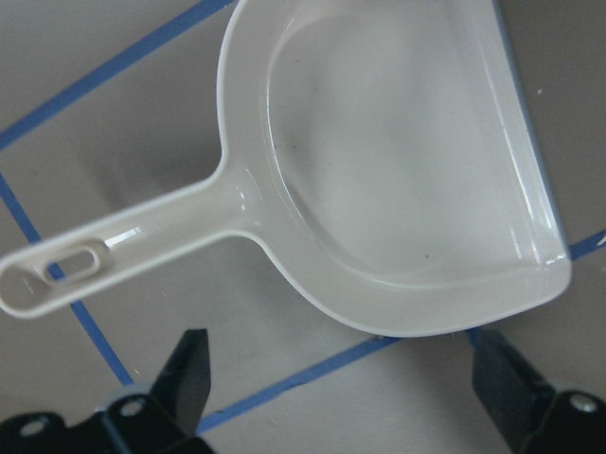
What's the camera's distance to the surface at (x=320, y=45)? Its depth is about 26.4 cm.
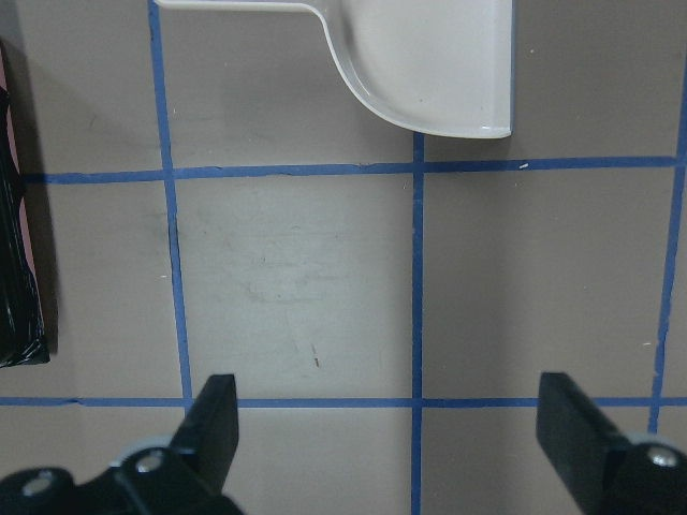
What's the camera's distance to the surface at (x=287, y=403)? Its depth is about 51.9 cm.
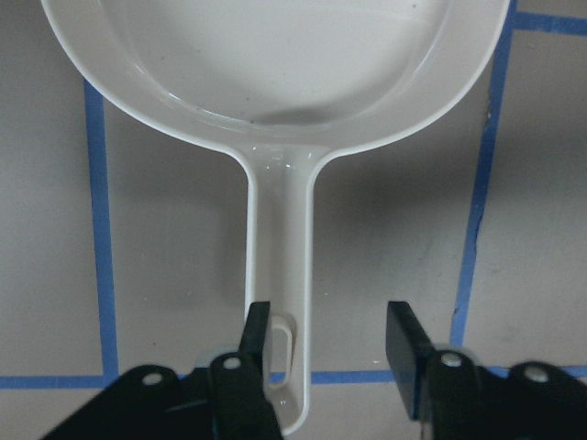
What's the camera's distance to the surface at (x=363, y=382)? Its depth is about 30.3 cm.
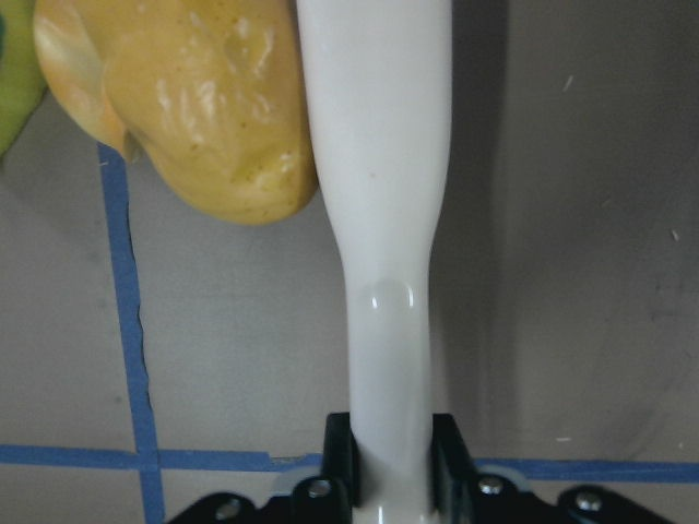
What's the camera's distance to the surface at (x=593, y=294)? Its depth is about 19.2 cm.
